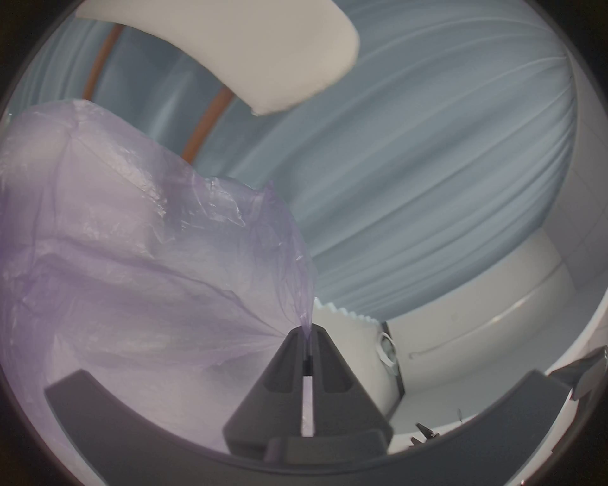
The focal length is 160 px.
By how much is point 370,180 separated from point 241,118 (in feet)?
1.333

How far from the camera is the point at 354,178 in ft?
1.642

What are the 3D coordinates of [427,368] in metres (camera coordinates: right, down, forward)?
(1.548, 1.572, 1.437)

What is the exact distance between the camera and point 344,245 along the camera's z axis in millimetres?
721

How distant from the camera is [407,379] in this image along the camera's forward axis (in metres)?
1.495

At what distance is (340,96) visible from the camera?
0.916ft

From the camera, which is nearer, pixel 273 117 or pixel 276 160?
pixel 273 117

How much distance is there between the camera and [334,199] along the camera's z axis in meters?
0.553

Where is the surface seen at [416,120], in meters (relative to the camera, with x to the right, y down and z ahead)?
(0.270, -0.295, 0.285)

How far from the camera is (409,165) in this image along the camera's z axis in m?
0.426

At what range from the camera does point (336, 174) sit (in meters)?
0.392

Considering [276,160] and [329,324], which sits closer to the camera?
[276,160]

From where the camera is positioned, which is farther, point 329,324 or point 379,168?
point 329,324

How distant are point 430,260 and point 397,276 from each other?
233mm

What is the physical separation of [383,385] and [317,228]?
5.973 feet

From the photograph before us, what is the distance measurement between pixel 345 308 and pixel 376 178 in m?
1.155

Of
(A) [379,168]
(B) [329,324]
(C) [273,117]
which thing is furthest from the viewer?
(B) [329,324]

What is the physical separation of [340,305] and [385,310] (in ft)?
2.219

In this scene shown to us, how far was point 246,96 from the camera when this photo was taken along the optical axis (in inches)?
5.16

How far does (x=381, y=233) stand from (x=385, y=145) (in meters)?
0.394

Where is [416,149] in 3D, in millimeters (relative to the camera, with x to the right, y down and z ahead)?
(348, -291, 400)

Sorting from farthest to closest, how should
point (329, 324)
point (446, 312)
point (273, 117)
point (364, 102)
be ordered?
point (446, 312), point (329, 324), point (364, 102), point (273, 117)

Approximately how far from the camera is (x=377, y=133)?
0.328 m
